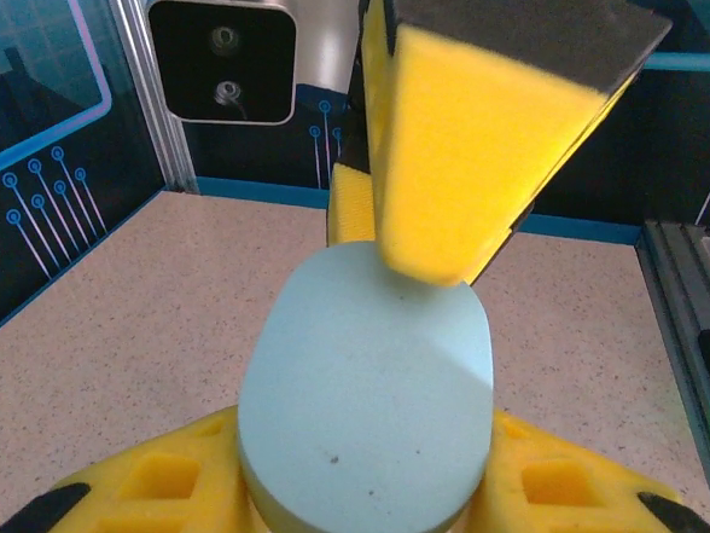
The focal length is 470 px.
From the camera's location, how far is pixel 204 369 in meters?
0.467

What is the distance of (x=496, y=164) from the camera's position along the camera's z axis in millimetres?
71

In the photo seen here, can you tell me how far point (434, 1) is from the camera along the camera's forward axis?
0.240ft

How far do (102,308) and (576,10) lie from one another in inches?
22.84

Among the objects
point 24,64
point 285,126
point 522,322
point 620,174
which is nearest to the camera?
point 522,322

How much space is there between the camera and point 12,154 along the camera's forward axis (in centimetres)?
54.1

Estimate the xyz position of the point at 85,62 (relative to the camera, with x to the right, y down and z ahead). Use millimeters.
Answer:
(-357, -270, 614)

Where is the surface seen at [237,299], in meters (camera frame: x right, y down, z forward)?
(-0.137, 0.038, 0.547)

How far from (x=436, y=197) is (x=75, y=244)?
2.284 ft

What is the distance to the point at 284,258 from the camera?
0.605 meters

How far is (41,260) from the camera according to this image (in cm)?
59.7

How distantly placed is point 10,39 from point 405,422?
2.168 feet

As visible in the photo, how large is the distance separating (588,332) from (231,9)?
46.7cm

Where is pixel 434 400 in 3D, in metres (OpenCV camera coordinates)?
(0.012, 0.020, 0.069)

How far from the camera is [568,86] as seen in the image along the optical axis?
0.065 meters

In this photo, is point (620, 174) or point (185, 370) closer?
point (185, 370)

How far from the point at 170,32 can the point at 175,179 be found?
712mm

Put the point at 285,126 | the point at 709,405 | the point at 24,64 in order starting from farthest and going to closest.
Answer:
1. the point at 285,126
2. the point at 24,64
3. the point at 709,405

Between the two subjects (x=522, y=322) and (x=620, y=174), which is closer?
(x=522, y=322)

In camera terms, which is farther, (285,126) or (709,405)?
(285,126)

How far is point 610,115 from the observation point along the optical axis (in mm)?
571

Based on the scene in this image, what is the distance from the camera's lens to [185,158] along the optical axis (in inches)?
30.92

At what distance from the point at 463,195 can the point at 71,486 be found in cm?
6.8
